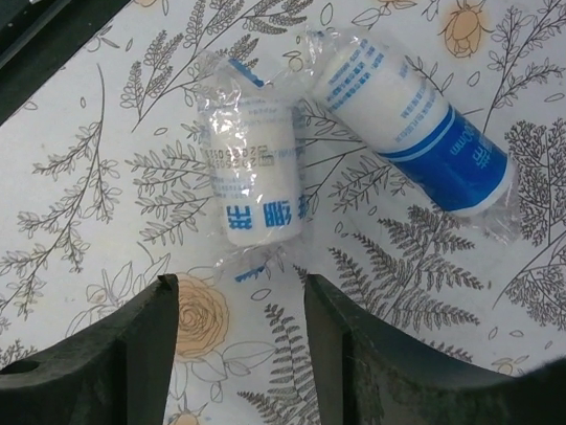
As far as I can tell, the rolls @ (256, 179) are 17 centimeters from the camera.
Seen from the camera, the spot at pixel (196, 286) lies at a depth of 20 centimeters.
The distance from the camera to the spot at pixel (503, 325) is 23 centimeters.
Measured from the camera, the spot at pixel (199, 372) is 21 centimeters away.
The spot at pixel (158, 177) has a depth from the camera of 19 centimeters.
Measured point to point, the spot at pixel (196, 286) and the rolls @ (256, 179) are 6 centimeters apart.
The camera's distance to the spot at pixel (384, 64) comes out to 17 centimeters.
